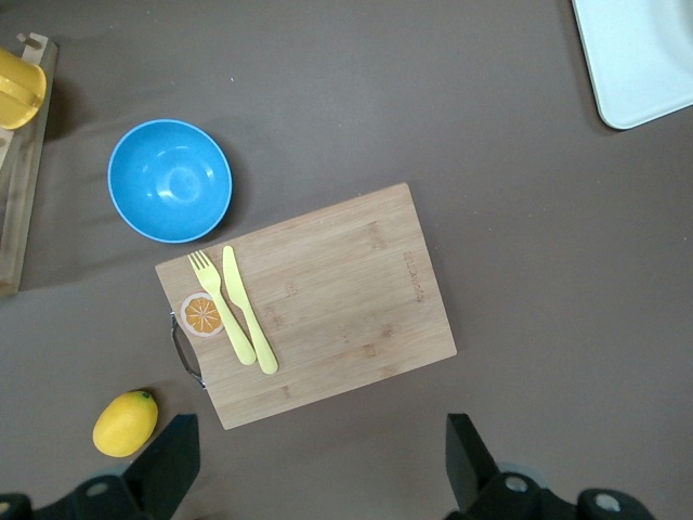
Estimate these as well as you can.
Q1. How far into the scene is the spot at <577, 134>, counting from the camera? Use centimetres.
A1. Around 53.0 centimetres.

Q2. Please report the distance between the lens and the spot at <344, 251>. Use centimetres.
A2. Close to 52.5 centimetres.

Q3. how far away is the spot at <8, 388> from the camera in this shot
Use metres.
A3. Maybe 0.546 metres.

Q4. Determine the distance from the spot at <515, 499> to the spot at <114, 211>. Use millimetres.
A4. About 546 millimetres, straight-line.

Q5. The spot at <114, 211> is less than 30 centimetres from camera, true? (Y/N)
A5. N.

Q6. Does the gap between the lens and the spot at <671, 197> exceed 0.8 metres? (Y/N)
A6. N.

